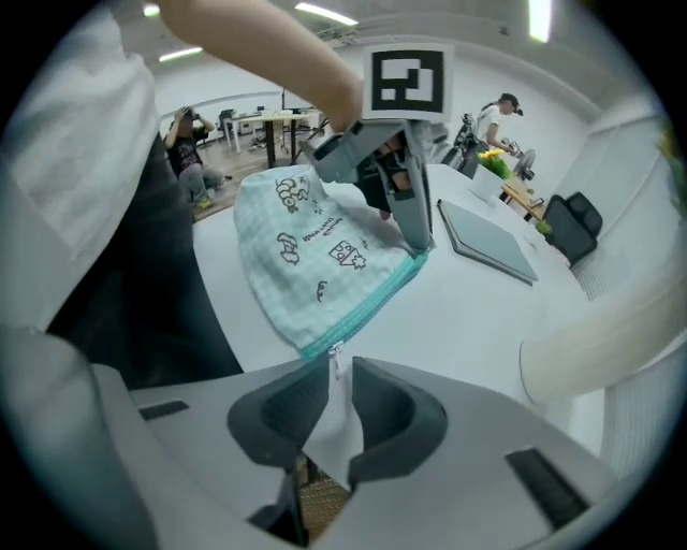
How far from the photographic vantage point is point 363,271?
126 millimetres

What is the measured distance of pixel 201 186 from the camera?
48.01 inches

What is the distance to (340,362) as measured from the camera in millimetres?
116

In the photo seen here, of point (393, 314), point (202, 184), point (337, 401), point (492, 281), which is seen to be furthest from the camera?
point (202, 184)

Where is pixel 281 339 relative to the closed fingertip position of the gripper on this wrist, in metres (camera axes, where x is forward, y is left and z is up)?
(0.005, 0.038, 0.006)

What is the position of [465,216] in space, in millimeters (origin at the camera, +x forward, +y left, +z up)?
(256, -237, 117)

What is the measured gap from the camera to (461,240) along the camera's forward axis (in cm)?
20.0

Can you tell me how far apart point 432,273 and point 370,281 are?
0.302ft

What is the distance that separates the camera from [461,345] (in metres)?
0.125

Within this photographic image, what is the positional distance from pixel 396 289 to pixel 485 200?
586 mm

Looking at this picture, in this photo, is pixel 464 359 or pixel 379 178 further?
pixel 379 178

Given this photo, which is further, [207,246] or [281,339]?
[207,246]

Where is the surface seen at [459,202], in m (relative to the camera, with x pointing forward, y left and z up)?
(0.338, -0.301, 0.191)

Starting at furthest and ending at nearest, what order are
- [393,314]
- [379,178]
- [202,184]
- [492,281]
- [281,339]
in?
[202,184]
[492,281]
[379,178]
[393,314]
[281,339]

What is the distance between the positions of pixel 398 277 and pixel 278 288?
0.334 ft

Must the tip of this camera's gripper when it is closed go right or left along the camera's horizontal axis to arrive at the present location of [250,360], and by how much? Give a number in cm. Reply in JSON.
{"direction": "left", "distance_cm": 5.9}

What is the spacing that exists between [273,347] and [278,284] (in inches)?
1.85

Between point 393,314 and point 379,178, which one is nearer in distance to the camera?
point 393,314

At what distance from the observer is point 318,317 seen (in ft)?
0.358

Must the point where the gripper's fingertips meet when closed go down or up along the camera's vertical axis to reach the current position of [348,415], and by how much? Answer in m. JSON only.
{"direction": "down", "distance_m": 0.037}

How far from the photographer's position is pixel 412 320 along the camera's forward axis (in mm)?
135

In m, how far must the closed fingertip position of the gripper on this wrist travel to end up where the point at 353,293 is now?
0.046

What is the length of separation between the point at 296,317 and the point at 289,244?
5.3 cm

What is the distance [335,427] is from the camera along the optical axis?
81 mm

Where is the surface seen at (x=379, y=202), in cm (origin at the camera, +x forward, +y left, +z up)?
(17.9, -4.4, 8.8)

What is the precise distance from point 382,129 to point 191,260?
220mm

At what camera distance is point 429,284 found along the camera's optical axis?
0.163m
